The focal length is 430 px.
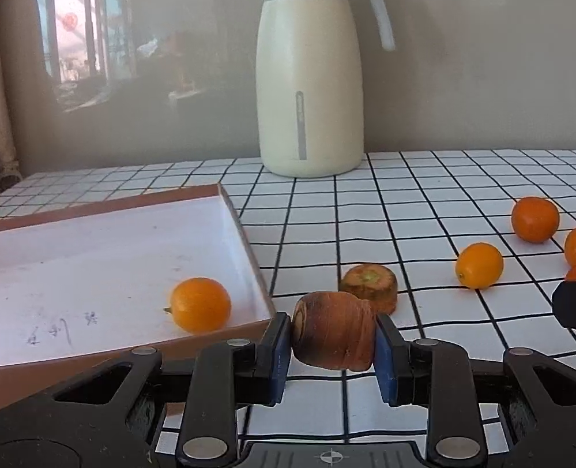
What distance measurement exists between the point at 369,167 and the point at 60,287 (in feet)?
1.28

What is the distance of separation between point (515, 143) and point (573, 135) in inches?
4.44

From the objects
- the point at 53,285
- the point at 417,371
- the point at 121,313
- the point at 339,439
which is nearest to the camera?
the point at 417,371

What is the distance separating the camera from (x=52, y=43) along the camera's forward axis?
1.981 ft

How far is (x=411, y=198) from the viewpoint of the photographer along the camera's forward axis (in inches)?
16.96

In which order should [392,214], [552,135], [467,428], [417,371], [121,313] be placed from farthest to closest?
[552,135] → [392,214] → [121,313] → [417,371] → [467,428]

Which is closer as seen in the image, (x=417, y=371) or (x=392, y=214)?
(x=417, y=371)

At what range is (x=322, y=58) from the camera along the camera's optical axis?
45.8 cm

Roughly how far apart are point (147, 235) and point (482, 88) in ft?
1.67

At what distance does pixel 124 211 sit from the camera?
0.36 m

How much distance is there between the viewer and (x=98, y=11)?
0.58 m

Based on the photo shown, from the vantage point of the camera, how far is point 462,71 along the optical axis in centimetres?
56.5

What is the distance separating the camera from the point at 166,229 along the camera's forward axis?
369 millimetres

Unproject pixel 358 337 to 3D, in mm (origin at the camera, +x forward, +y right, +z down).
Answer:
(134, 22, 33)

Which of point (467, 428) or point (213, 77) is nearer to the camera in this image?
point (467, 428)

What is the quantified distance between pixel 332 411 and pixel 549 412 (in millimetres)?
144

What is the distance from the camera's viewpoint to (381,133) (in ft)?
2.02

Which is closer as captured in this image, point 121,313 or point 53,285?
point 121,313

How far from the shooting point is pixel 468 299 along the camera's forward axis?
0.863 feet

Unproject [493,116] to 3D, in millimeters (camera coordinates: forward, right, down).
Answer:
(585, 310, -179)

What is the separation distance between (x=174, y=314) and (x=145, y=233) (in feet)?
0.48

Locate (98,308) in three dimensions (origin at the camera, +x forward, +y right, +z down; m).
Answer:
(0.284, -0.135, 0.053)

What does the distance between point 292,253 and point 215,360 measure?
10.01 inches
